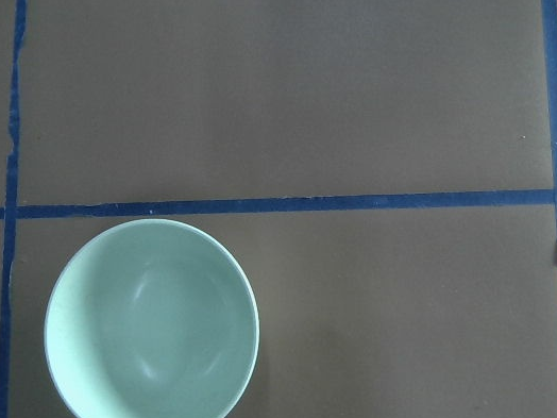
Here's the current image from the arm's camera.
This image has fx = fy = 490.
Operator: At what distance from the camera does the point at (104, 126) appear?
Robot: Somewhere near 380 mm.
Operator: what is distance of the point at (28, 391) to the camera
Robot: Maybe 373 mm.
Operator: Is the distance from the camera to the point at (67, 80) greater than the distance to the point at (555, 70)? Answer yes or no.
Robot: Yes.
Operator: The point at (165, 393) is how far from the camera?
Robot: 346 mm, roughly.
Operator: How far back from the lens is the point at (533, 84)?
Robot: Looks like 332 mm.
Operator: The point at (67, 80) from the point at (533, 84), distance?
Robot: Somewhere around 345 mm.
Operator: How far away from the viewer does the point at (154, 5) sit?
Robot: 381 mm.
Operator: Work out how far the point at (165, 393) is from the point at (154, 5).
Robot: ~287 mm
